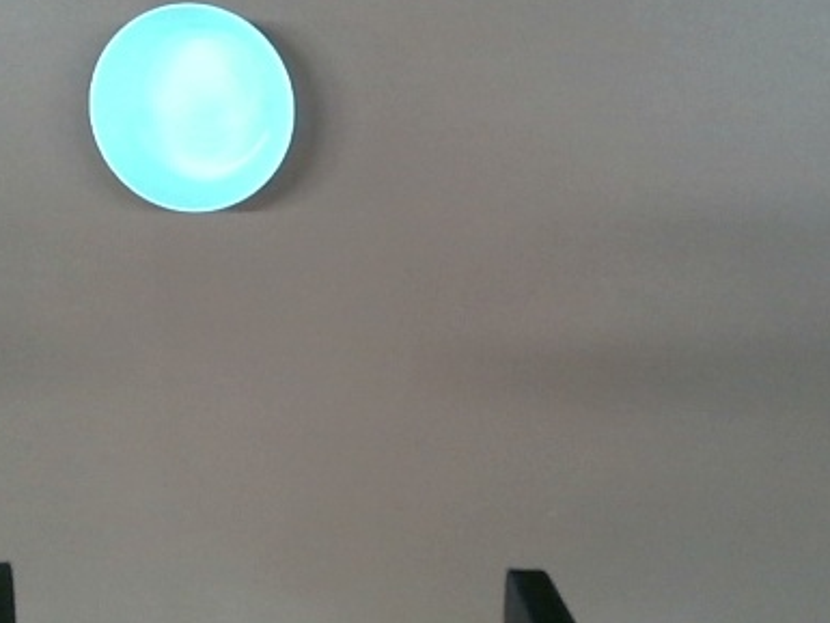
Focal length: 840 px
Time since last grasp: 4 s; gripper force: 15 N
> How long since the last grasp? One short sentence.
The last grasp was 4 seconds ago.
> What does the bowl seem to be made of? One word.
Plastic
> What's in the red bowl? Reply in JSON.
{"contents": "nothing", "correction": "The bowl is light blue, not red."}
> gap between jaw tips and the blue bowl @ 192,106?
Approximately 407mm.
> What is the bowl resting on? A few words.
A plain grey-brown surface
